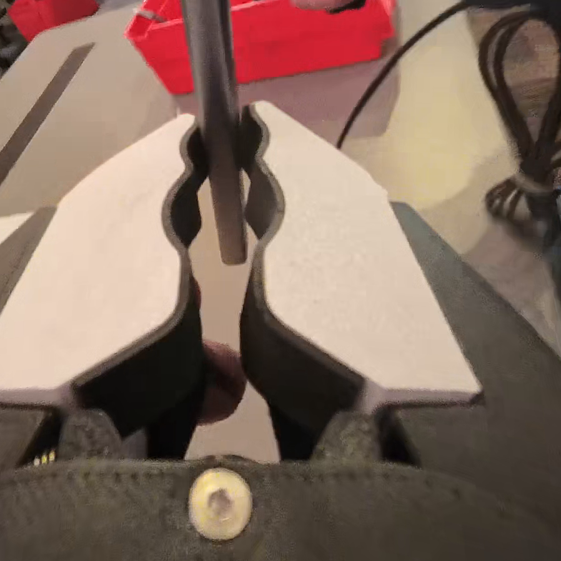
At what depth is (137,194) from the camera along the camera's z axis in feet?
0.300

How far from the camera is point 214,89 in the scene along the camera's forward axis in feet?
0.316

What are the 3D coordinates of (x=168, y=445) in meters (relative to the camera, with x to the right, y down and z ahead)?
(-0.070, 0.090, 0.321)

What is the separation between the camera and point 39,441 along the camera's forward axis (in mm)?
63

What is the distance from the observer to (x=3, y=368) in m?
0.066

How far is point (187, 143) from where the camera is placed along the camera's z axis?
10.5cm

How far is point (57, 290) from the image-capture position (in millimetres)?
75

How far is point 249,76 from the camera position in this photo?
1.823 ft

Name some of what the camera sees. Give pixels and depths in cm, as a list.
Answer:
- grey table [79, 75]: 71.3 cm
- red bin [267, 29]: 49.2 cm
- slim grey hub [212, 75]: 9.3 cm

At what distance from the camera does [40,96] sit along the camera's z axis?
0.709 metres

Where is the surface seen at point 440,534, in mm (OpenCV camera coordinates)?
(14, 22, 56)
